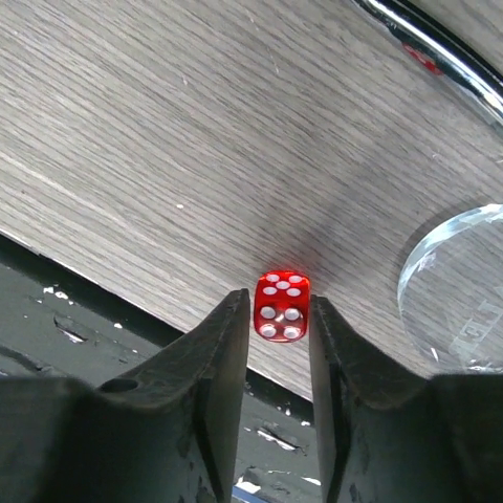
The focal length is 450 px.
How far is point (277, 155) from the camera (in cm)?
13.7
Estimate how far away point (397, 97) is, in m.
0.125
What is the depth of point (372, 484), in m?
0.059
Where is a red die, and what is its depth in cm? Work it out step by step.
Location: (283, 308)
Edge pixels: (282, 270), (282, 342)
Apparent size = 342 - 270 = 72 px
Actual size ≈ 2.4 cm
Distance from the camera = focal length * actual size / apparent size = 450 * 2.4 / 72 = 15.0 cm
